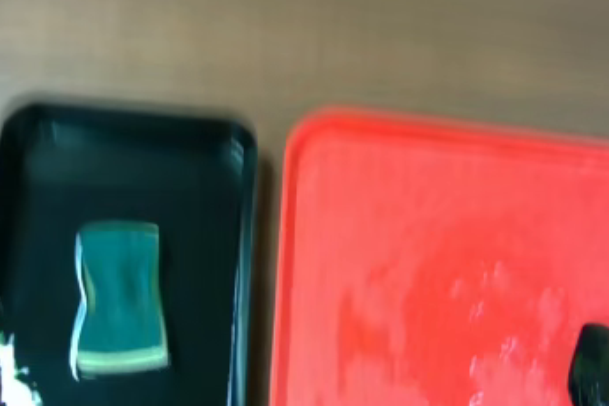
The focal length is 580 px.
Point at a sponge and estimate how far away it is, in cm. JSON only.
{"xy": [119, 345], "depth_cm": 36.3}
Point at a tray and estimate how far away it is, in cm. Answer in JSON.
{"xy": [92, 165], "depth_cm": 44.0}
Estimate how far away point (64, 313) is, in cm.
39.0
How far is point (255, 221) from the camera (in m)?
0.42
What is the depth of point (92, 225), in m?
0.42
